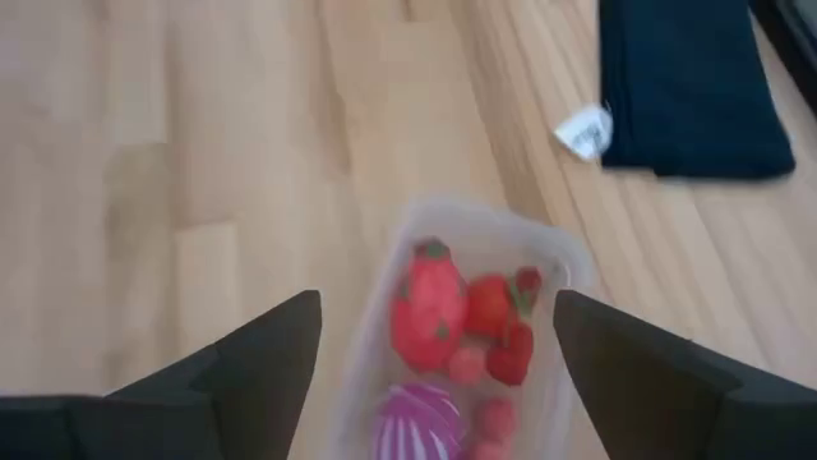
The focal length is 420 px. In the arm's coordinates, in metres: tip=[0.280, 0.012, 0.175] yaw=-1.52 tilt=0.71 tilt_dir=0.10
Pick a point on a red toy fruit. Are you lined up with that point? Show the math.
Red toy fruit: at (429, 299)
Spot straight below the gripper: (431, 347)
Error right in the image ≈ -0.001 m
Error up in the image ≈ 0.026 m
Image right, in the arm's axes = (cos(yaw), sin(yaw)) = (cos(-1.52), sin(-1.52)) = (0.051, -0.999)
Image up, in the arm's axes = (-sin(yaw), cos(yaw)) = (0.999, 0.051)
Move = error right * image right + error up * image up = -0.001 * (0.051, -0.999) + 0.026 * (0.999, 0.051) = (0.026, 0.002) m
Goal = tip + move = (0.280, 0.012) + (0.026, 0.002) = (0.306, 0.014) m
Distance to move = sqrt(0.026^2 + 0.002^2) = 0.026 m
Lined up (within 0.02 m)? 0.026 >= 0.02, so no
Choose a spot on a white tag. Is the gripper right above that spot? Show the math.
White tag: at (585, 132)
Spot straight below the gripper: (431, 347)
Error right in the image ≈ 0.126 m
Error up in the image ≈ 0.169 m
Image right, in the arm's axes = (cos(yaw), sin(yaw)) = (cos(-1.52), sin(-1.52)) = (0.051, -0.999)
Image up, in the arm's axes = (-sin(yaw), cos(yaw)) = (0.999, 0.051)
Move = error right * image right + error up * image up = 0.126 * (0.051, -0.999) + 0.169 * (0.999, 0.051) = (0.175, -0.117) m
Goal = tip + move = (0.280, 0.012) + (0.175, -0.117) = (0.455, -0.105) m
Distance to move = sqrt(0.175^2 + (-0.117)^2) = 0.211 m
Lined up (within 0.02 m)? 0.211 >= 0.02, so no
